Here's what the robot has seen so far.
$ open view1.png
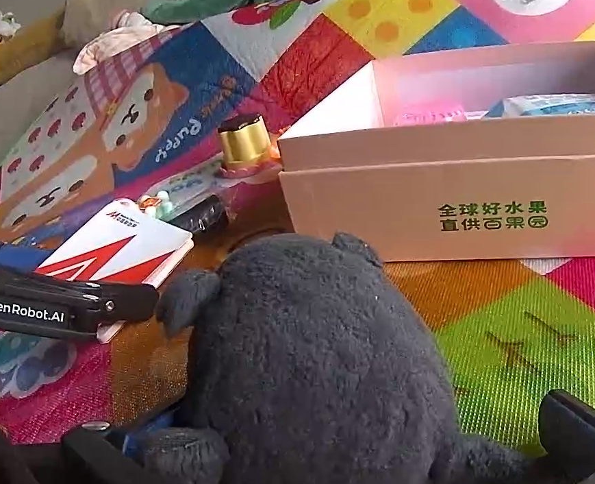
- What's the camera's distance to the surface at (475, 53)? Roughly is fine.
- Seen from the camera, the surface at (475, 53) lies at a depth of 35 cm.
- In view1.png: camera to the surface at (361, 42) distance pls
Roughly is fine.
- From where the picture was taken, the surface at (361, 42) is about 47 cm away.
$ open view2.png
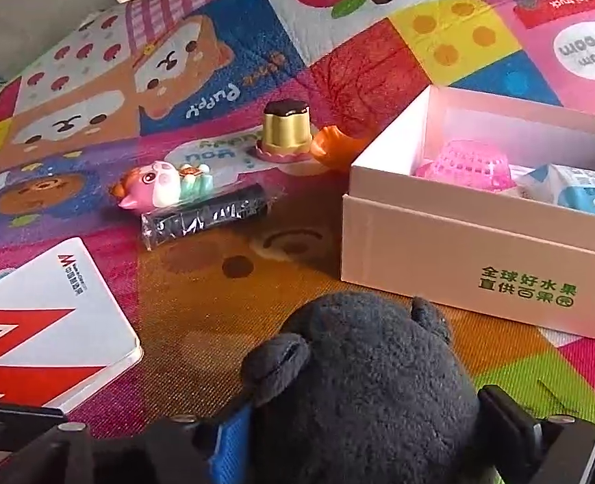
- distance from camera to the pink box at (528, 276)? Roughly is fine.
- The camera is separated from the pink box at (528, 276) by 23 cm.
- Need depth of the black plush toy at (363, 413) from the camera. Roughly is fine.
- In this image, the depth of the black plush toy at (363, 413) is roughly 10 cm.
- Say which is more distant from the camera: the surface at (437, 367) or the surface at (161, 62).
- Between the surface at (437, 367) and the surface at (161, 62), the more distant from the lens is the surface at (161, 62).
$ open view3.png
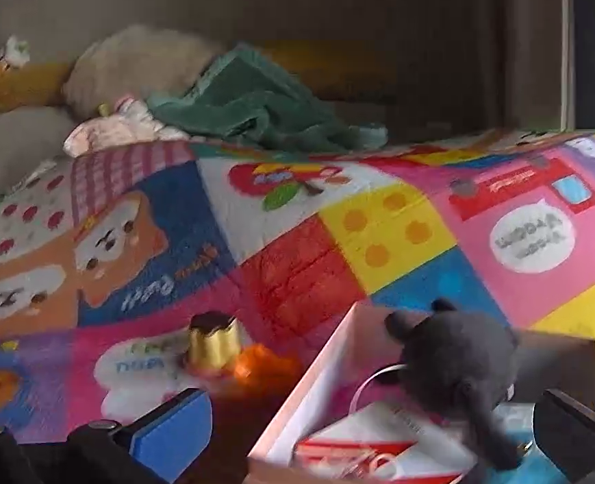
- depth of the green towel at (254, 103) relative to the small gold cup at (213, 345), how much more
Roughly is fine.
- The depth gap between the small gold cup at (213, 345) and the farther green towel at (254, 103) is 59 cm.
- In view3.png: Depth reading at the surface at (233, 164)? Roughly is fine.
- The camera sees the surface at (233, 164) at a depth of 62 cm.
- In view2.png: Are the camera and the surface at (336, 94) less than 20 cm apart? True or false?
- False.
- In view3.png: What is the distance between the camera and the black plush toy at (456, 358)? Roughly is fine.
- Relative to the camera, the black plush toy at (456, 358) sits at a depth of 29 cm.
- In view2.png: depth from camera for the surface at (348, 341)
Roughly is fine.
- The surface at (348, 341) sits 11 cm from the camera.
